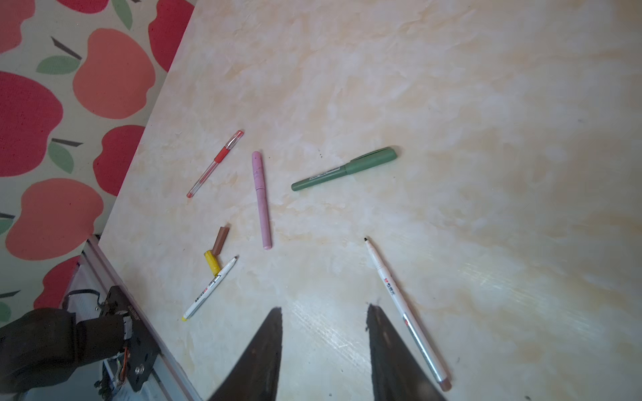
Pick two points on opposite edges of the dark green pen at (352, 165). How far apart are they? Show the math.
True size: about 13.6 cm
Opposite edges: (291, 187), (395, 151)
Apparent size = sqrt((395 - 291)^2 + (187 - 151)^2) = 110 px
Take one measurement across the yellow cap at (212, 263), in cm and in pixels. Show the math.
True size: about 3.7 cm
Opposite edges: (206, 250), (217, 273)
Apparent size = sqrt((217 - 206)^2 + (273 - 250)^2) = 25 px
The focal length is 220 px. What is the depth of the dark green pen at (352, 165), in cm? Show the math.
Depth = focal length * true size / apparent size = 220 * 13.6 / 110 = 27.2 cm
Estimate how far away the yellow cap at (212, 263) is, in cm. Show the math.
Depth = focal length * true size / apparent size = 220 * 3.7 / 25 = 32.6 cm
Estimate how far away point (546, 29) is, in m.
0.208
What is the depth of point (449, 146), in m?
0.226
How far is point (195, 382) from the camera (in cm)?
31.5
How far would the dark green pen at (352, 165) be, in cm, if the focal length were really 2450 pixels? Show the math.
Depth = focal length * true size / apparent size = 2450 * 13.6 / 110 = 302.9 cm
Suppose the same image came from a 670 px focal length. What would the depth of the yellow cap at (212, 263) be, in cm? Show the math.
Depth = focal length * true size / apparent size = 670 * 3.7 / 25 = 99.2 cm
